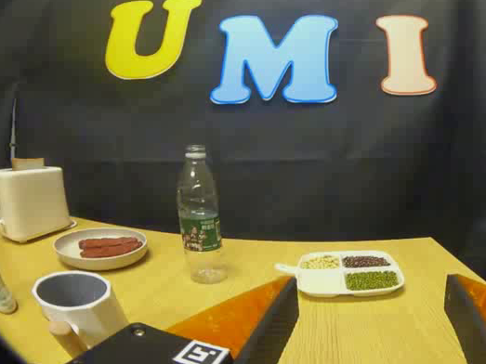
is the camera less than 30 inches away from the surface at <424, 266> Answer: Yes
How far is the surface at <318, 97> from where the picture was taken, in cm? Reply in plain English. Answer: The estimated depth of the surface at <318, 97> from the camera is 80.3 centimeters.
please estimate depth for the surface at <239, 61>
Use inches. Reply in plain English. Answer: The range from the camera to the surface at <239, 61> is 32.3 inches.
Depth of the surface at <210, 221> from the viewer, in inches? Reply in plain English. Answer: Looking through the camera, the surface at <210, 221> is about 18.8 inches away.
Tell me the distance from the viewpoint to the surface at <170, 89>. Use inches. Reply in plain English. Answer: From the lens, the surface at <170, 89> is about 33.2 inches away.
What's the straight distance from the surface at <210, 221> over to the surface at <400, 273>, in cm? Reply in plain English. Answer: Taking depth into account, the surface at <210, 221> and the surface at <400, 273> are 29.8 centimeters apart.
